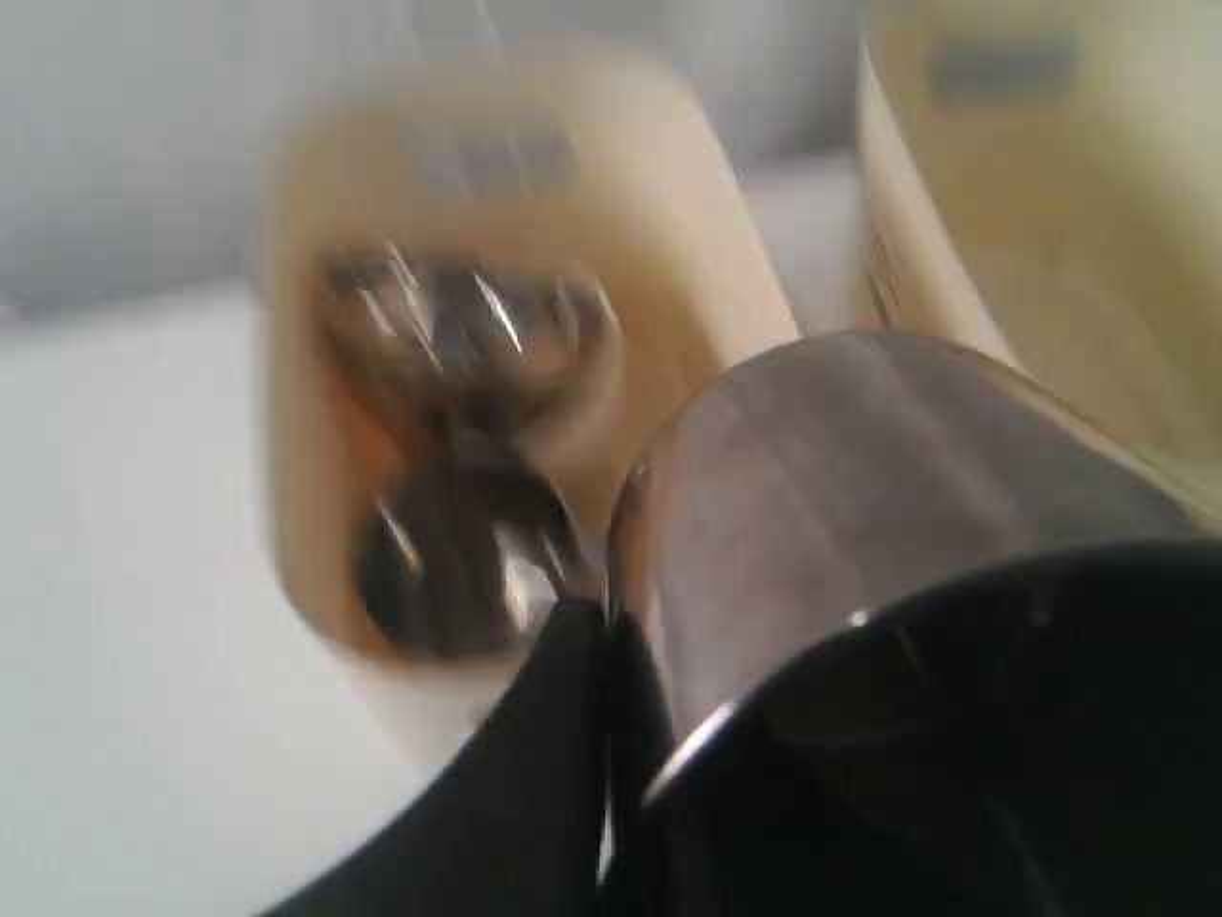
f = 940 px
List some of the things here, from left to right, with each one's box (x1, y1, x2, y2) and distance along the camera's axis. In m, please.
beige plastic bin: [265, 50, 796, 659]; 0.426 m
beige plastic bin: [859, 0, 1222, 516]; 0.481 m

